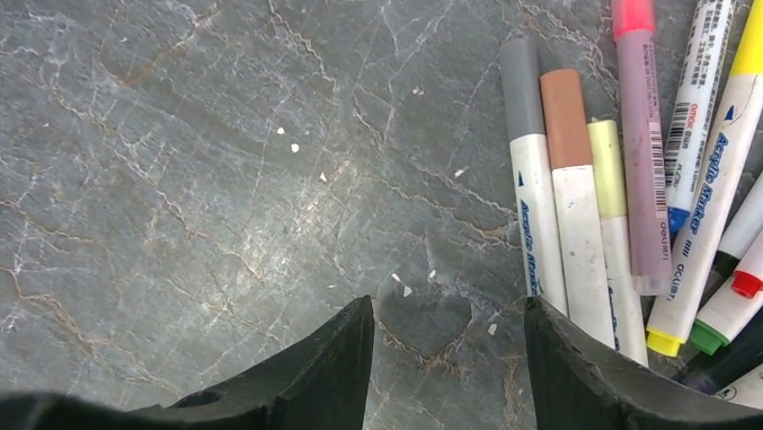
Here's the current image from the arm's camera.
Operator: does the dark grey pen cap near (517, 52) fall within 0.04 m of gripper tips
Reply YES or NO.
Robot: NO.
